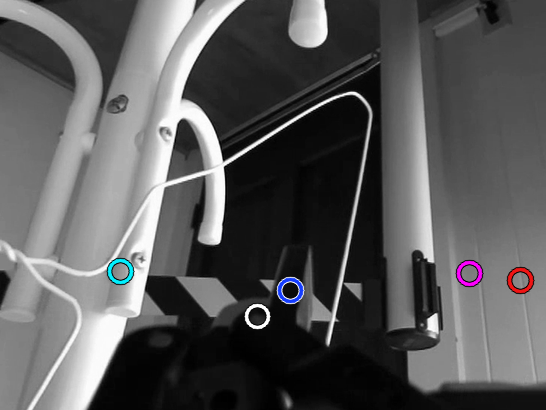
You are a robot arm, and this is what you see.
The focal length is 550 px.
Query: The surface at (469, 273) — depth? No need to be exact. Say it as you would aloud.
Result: Forty-four inches.
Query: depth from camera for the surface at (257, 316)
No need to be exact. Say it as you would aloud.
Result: Five inches.
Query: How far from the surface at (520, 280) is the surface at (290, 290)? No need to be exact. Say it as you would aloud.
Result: Forty inches.
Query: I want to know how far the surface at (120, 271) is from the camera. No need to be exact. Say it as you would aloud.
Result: Twelve inches.
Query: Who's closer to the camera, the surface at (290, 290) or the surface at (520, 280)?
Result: The surface at (290, 290).
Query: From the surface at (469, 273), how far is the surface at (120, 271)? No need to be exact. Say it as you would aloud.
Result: Thirty-eight inches.
